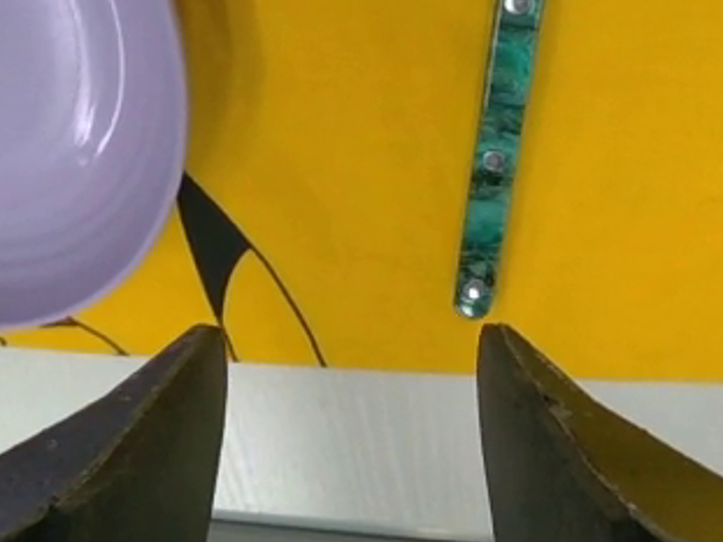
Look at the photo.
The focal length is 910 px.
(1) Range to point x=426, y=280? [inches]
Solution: ~11.4in
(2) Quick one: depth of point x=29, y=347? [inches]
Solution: ~13.8in
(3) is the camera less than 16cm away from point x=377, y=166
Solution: no
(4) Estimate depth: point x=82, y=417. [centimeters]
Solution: ~10.0cm
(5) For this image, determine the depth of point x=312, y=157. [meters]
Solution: ~0.275m
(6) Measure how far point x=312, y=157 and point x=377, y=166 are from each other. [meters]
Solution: ~0.020m
